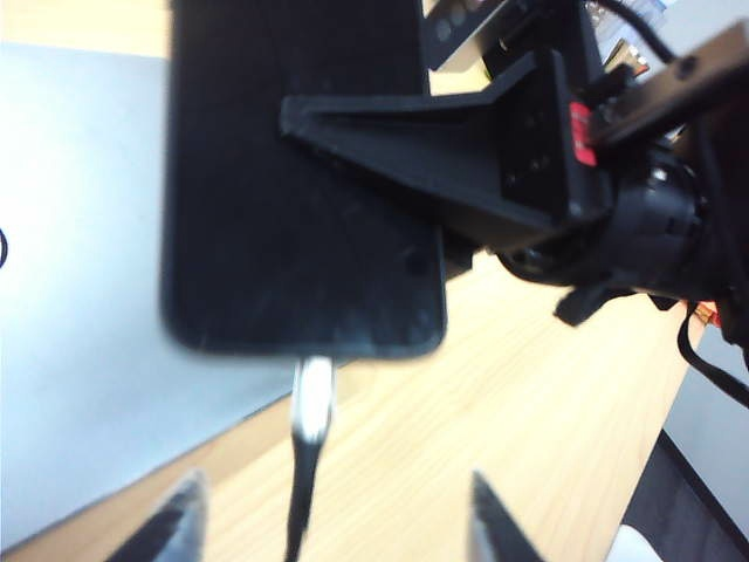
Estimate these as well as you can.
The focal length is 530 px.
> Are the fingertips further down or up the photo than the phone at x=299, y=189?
In the photo, the fingertips appear further down.
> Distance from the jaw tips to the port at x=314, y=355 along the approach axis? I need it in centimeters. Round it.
Estimated 4 centimeters.
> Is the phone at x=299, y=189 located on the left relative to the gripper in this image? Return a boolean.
true
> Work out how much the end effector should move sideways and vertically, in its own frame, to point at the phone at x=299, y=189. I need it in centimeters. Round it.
It's 1 centimeter to the left and 3 centimeters up.
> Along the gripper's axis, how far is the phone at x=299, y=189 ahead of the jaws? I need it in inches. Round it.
It's 3 inches.
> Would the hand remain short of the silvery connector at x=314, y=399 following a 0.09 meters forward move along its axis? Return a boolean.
false
